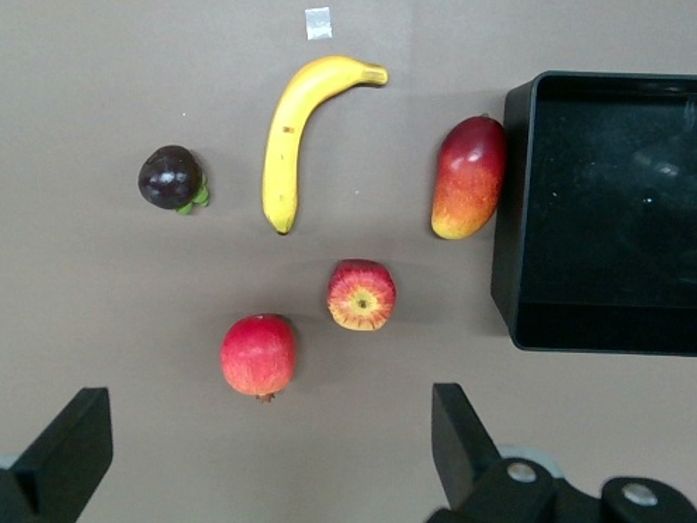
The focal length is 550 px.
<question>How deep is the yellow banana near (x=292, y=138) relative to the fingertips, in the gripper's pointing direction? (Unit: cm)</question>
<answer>36.2 centimetres</answer>
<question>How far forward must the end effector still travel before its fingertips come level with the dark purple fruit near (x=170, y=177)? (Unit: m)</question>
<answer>0.349 metres</answer>
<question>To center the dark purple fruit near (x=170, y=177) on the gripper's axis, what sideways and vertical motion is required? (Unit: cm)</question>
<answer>12.0 centimetres left and 4.5 centimetres up</answer>
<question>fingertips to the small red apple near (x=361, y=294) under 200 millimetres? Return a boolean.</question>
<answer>False</answer>
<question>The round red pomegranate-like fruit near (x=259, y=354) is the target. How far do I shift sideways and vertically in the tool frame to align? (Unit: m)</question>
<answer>0.038 metres left and 0.125 metres down</answer>
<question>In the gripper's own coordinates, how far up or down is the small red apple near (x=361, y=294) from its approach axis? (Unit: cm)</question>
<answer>6.5 centimetres down</answer>
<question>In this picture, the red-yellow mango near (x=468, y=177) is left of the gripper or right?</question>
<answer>Right</answer>
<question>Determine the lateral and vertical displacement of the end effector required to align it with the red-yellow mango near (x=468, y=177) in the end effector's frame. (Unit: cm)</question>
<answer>15.5 centimetres right and 4.5 centimetres up</answer>
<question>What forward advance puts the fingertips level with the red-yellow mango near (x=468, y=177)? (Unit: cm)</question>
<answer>33.9 centimetres</answer>
